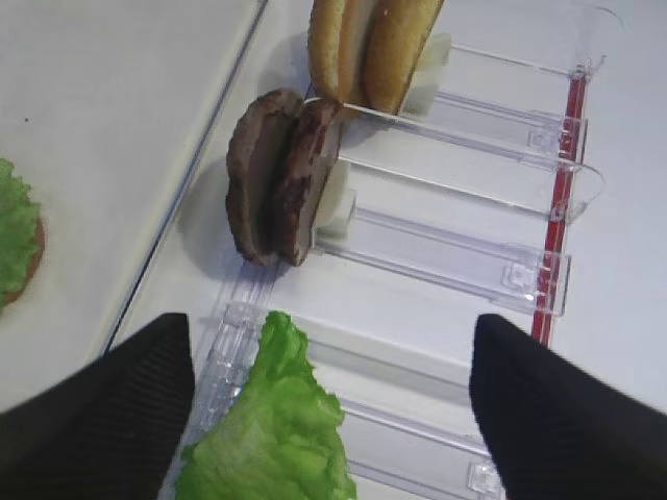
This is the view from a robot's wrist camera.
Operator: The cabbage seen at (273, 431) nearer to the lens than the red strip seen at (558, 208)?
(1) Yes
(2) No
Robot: 1
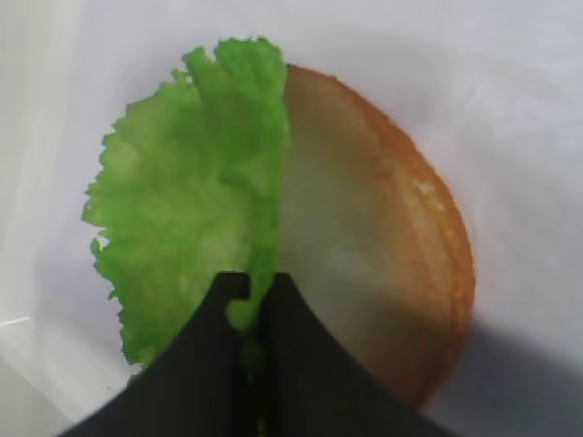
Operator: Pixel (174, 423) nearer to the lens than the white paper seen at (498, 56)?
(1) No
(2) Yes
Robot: 2
